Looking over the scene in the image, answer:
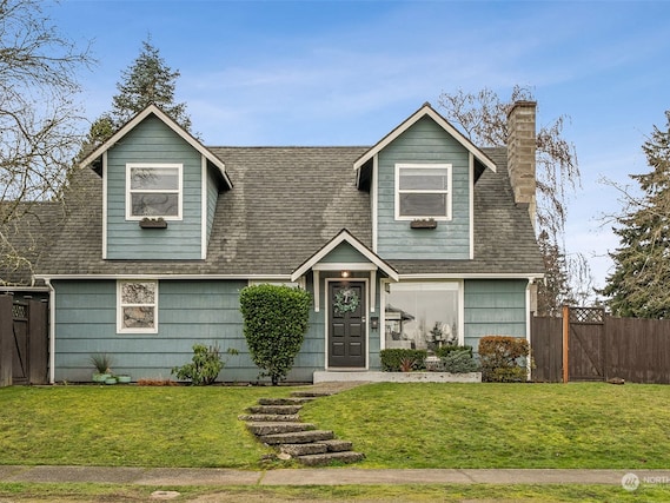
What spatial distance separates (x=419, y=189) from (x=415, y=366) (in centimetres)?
448

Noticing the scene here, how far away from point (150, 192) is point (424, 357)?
782 centimetres

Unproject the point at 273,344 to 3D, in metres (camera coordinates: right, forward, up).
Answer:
(-1.39, 18.60, -2.11)

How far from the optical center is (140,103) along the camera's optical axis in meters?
46.0

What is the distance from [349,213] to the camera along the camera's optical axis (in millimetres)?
21830

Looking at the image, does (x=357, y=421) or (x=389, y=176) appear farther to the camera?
(x=389, y=176)

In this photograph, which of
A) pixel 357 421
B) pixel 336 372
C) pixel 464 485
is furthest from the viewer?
pixel 336 372

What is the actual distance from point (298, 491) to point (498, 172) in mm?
14927

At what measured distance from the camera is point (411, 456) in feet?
41.8

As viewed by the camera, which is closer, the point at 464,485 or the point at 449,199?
the point at 464,485

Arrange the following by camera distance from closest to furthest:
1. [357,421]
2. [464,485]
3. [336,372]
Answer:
[464,485]
[357,421]
[336,372]

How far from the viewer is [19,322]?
18927 millimetres

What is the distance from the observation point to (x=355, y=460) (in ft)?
41.1

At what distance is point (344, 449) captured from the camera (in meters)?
12.9

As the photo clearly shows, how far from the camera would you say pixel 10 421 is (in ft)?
46.9

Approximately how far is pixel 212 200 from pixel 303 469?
10.8m

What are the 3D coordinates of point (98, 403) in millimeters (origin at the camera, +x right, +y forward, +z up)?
(-4518, 15656, -2899)

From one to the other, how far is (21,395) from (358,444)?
7.40 metres

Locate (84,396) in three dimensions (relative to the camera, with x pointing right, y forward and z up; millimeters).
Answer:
(-5026, 16435, -2902)

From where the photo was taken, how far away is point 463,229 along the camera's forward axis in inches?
808

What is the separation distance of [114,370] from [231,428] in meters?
6.89

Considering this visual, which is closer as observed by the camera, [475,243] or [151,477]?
[151,477]

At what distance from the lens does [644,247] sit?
32701 mm
